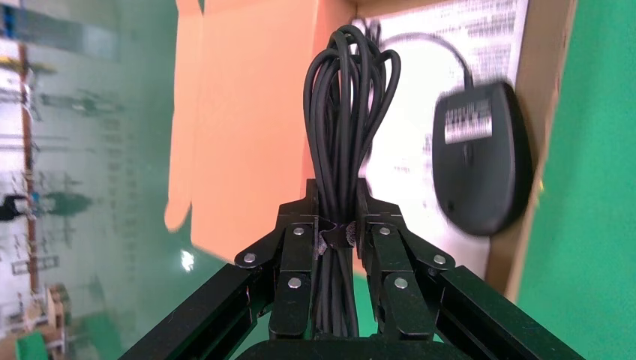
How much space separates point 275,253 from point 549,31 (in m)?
0.208

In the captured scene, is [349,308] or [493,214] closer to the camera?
[349,308]

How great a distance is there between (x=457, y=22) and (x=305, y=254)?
20.6 cm

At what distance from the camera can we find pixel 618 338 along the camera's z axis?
194 millimetres

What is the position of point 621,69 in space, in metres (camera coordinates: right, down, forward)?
(0.165, -0.063, 0.177)

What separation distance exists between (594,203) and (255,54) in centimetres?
28.5

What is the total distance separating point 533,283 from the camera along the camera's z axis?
21.9cm

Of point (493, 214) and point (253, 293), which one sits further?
point (493, 214)

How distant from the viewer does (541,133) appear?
20.4 cm

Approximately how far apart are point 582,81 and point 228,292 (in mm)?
222

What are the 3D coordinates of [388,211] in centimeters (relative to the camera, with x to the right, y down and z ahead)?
(3.0, 1.2, 14.0)

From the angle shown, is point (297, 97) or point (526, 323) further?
point (297, 97)

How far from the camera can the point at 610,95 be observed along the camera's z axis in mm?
181

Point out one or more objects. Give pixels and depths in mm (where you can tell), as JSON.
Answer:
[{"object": "data cable", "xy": [346, 112]}, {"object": "mouse", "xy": [479, 160], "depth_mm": 215}]

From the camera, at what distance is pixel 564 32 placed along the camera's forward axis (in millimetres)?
189

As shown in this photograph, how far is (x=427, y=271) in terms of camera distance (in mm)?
107

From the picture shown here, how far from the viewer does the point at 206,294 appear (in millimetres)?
91

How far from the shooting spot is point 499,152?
0.679ft
